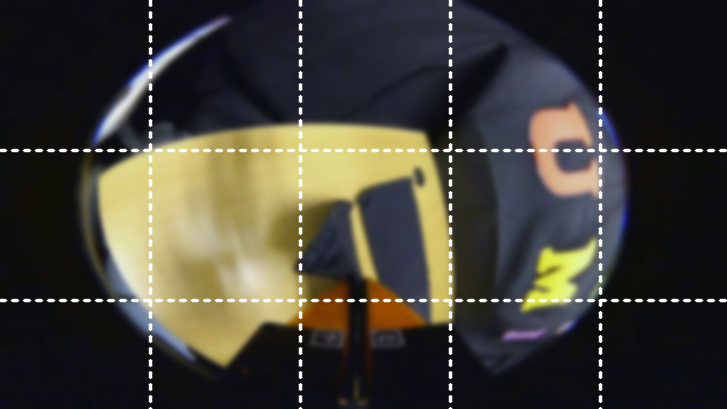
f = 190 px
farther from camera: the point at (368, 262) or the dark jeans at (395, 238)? The dark jeans at (395, 238)
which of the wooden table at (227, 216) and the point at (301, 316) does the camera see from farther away The wooden table at (227, 216)
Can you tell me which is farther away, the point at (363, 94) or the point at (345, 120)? The point at (345, 120)
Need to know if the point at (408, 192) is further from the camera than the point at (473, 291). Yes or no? No
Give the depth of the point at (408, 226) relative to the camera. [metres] 0.383m
